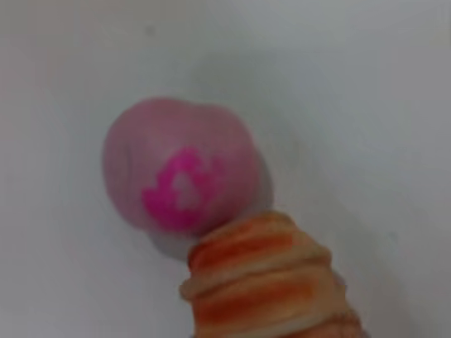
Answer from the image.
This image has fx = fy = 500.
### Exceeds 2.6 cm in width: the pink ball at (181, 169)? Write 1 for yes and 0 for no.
1

